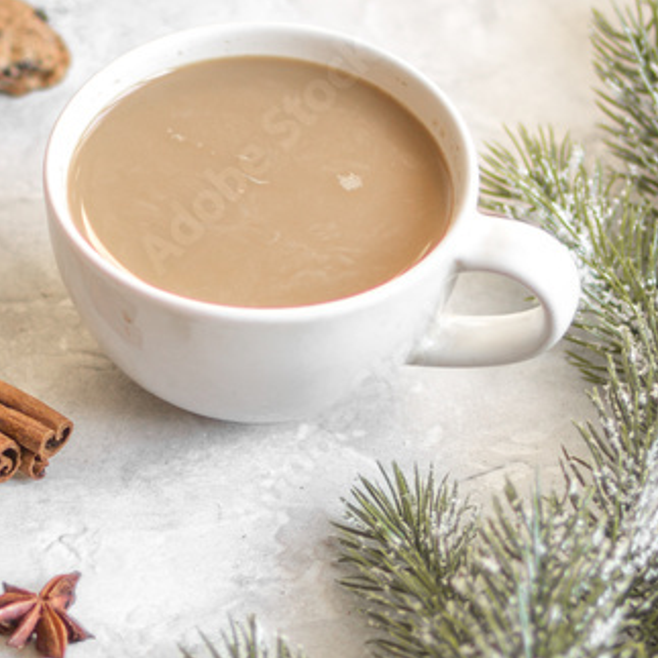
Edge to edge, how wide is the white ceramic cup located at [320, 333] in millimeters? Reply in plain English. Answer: Width-wise, the white ceramic cup located at [320, 333] comes in at 113 mm.
